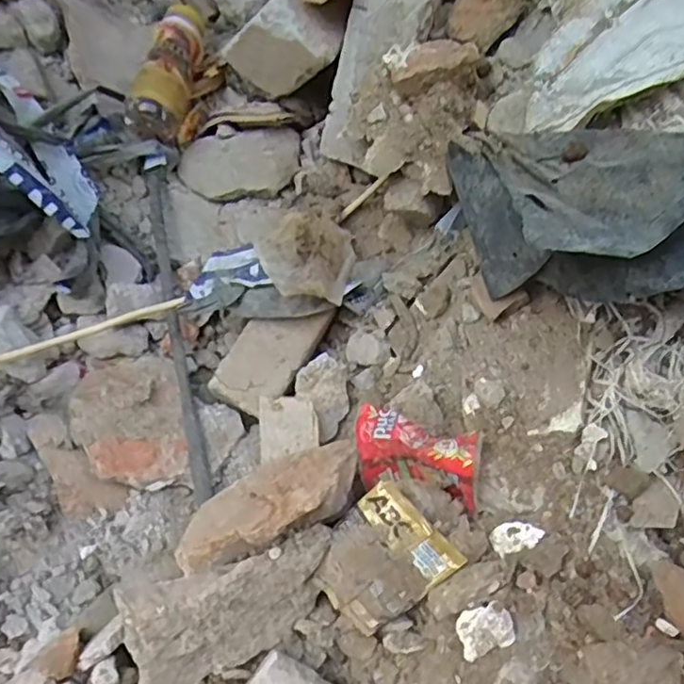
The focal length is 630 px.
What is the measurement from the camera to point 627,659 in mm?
417

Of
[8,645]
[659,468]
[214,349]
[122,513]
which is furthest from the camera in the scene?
[214,349]

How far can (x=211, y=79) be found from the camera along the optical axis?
2.334 feet

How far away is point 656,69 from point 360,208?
11.78 inches

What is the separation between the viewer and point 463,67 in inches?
22.36

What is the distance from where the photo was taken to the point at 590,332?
52.1cm

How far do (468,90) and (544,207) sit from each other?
22.1 cm

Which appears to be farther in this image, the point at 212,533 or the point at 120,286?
the point at 120,286

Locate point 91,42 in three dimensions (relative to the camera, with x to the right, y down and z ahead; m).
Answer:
(-0.244, -0.298, 0.696)

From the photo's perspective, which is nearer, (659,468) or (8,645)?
(659,468)

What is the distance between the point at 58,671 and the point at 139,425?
0.665 feet

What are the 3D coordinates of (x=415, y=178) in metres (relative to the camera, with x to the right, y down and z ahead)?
(0.070, -0.149, 0.587)

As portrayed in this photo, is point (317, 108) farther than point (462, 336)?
Yes

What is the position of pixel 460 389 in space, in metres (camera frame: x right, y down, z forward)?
(0.106, 0.043, 0.547)

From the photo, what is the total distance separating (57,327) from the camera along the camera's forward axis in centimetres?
65.6

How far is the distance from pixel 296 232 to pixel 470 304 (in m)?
0.18

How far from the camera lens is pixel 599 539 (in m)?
0.45

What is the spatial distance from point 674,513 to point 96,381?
20.40 inches

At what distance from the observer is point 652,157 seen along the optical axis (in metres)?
0.40

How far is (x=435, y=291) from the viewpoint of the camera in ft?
1.91

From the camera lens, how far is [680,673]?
1.430ft

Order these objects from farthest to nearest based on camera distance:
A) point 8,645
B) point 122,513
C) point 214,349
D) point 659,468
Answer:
1. point 214,349
2. point 122,513
3. point 8,645
4. point 659,468

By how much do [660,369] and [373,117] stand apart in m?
0.34
